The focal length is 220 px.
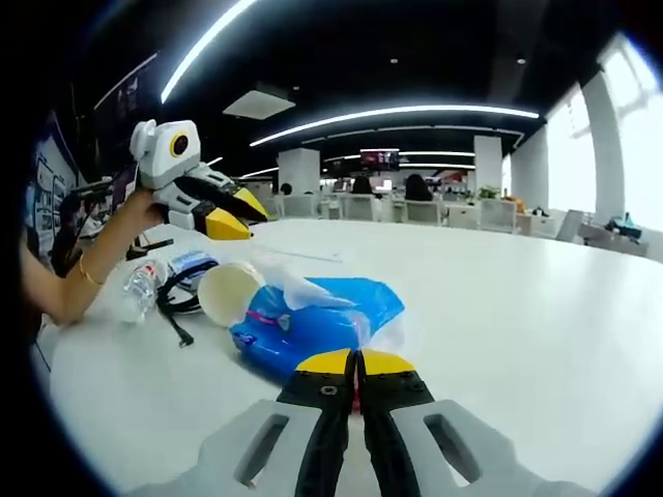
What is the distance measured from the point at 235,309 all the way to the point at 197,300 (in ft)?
0.284

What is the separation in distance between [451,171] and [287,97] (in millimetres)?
3853

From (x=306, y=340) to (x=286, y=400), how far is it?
0.085 meters

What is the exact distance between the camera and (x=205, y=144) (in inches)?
160.75

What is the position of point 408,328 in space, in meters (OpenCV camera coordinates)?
(0.064, 0.081, 0.218)

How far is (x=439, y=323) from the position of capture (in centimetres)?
22.1

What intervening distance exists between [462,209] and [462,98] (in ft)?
6.898

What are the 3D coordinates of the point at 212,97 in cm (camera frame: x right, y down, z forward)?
(-219.7, -250.4, 237.2)

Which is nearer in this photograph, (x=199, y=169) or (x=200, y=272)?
(x=199, y=169)

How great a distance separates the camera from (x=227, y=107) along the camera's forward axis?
2.619 metres

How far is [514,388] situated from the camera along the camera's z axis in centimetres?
11.1

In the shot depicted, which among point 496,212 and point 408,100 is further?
point 408,100

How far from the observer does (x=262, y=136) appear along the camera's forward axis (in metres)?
4.231

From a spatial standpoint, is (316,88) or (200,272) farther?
(316,88)

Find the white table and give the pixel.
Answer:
(539,311)

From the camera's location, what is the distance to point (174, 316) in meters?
0.219

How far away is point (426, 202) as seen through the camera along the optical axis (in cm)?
239.1

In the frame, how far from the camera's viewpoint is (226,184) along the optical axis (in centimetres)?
25.0
